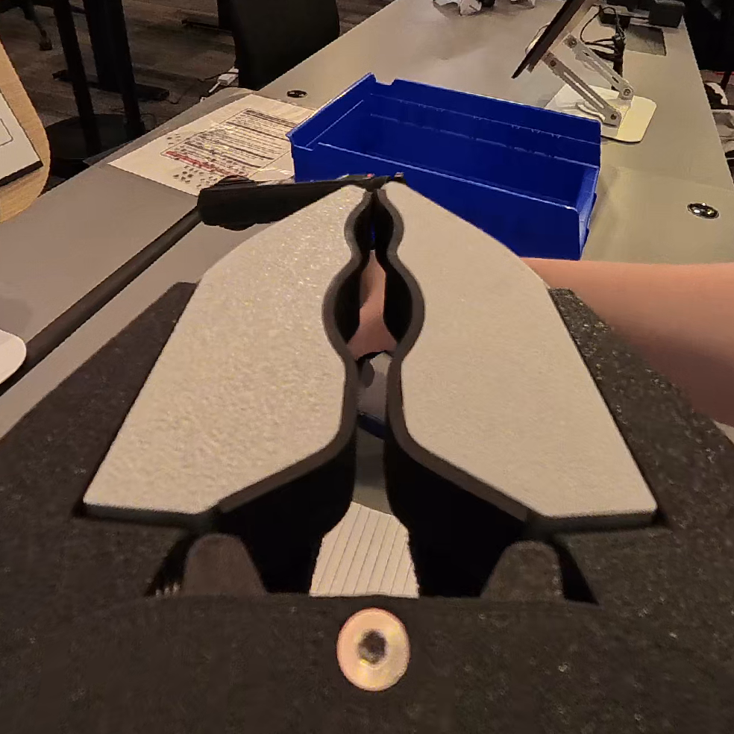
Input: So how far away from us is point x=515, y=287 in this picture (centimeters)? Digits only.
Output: 9.5
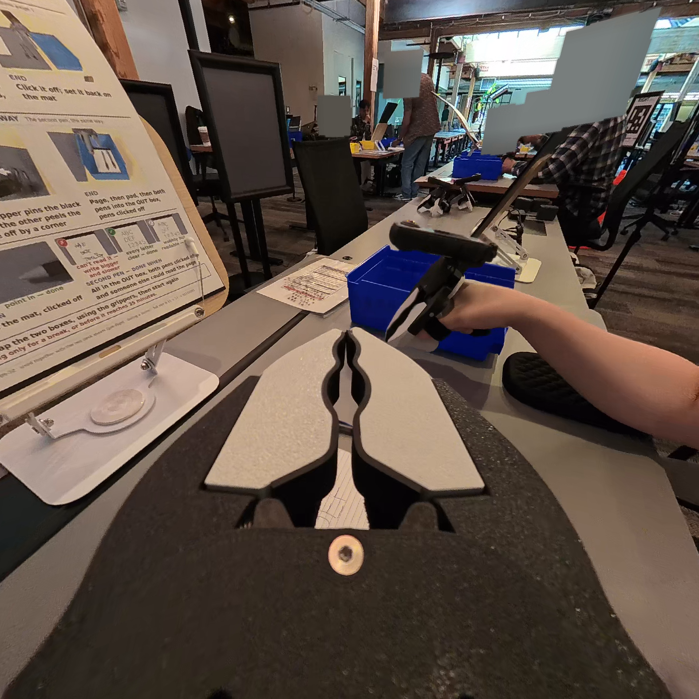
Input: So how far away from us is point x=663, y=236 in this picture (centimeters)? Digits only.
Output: 339.6
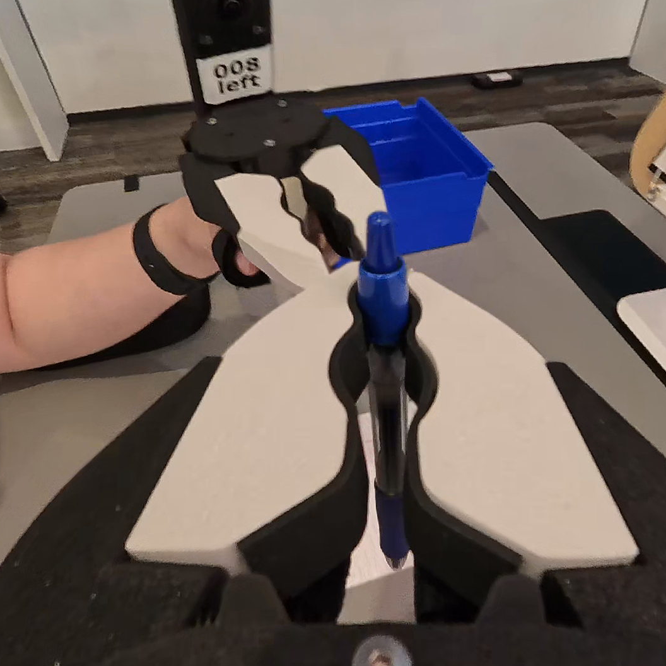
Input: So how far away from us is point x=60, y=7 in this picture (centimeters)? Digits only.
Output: 235.4
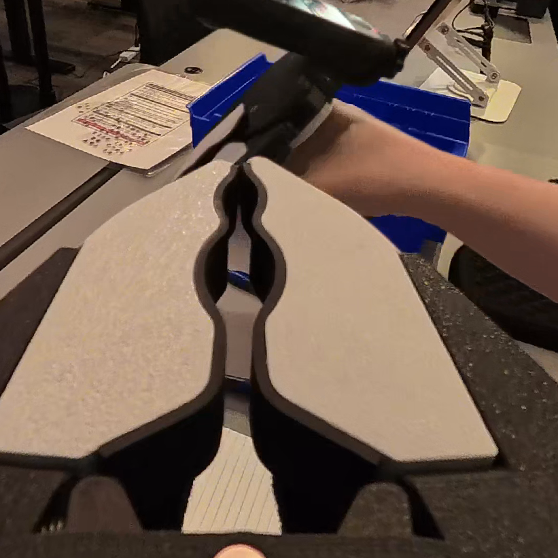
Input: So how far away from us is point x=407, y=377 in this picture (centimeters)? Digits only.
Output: 7.8
